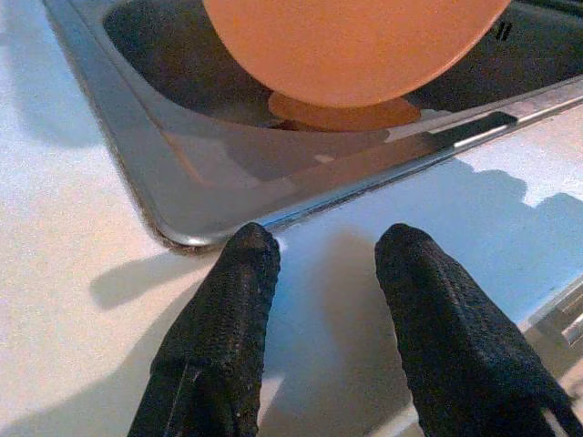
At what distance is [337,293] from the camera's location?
11.6 centimetres

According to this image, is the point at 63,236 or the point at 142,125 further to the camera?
the point at 142,125

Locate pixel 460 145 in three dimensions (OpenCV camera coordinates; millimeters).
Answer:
(81, -37, 174)

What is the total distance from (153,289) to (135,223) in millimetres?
31

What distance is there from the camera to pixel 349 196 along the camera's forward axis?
0.485 feet

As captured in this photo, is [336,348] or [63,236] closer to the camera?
[336,348]

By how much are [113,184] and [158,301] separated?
63mm

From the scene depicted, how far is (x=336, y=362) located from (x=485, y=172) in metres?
0.117

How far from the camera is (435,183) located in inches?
6.19

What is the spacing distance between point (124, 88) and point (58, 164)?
0.239 feet

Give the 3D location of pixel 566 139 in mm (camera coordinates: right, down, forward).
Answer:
(147, -44, 194)

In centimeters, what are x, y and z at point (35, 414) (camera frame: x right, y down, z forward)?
(-6.2, 4.7, 9.0)

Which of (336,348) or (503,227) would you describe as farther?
(503,227)

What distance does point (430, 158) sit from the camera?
0.540ft

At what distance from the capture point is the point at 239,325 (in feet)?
0.217

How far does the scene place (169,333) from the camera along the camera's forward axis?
0.223 ft

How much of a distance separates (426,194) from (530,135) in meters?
0.089

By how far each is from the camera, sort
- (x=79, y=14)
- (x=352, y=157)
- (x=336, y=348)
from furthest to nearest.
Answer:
(x=79, y=14), (x=352, y=157), (x=336, y=348)

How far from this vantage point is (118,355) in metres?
0.102

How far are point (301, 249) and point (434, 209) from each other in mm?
58

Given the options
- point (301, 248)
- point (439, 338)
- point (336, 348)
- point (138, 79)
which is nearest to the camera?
point (439, 338)

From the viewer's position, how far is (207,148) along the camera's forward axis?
0.168 metres

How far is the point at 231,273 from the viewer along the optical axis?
0.077m
